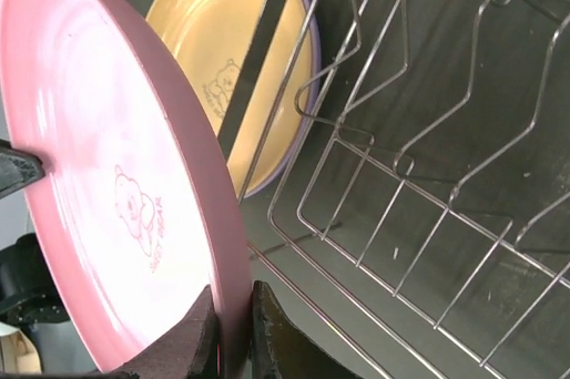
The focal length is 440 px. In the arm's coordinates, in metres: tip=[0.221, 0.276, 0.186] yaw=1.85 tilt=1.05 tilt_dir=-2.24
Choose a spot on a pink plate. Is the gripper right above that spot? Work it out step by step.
Pink plate: at (115, 184)
Where the gripper would land: (434, 249)
Gap right in the picture ≈ -0.077 m
Gap up in the picture ≈ 0.037 m
Picture right, in the arm's axes = (cos(yaw), sin(yaw)) = (cos(1.85), sin(1.85)) = (-0.276, 0.961)
Picture up, in the arm's axes = (-sin(yaw), cos(yaw)) = (-0.961, -0.276)
Move = gap right × picture right + gap up × picture up = -0.077 × (-0.276, 0.961) + 0.037 × (-0.961, -0.276) = (-0.014, -0.084) m
New position = tip + move = (0.221, 0.276) + (-0.014, -0.084) = (0.207, 0.192) m
Distance to move = √((-0.014)² + (-0.084)²) = 0.085 m
Lined up (within 0.02 m)? 0.085 ≥ 0.02, so no
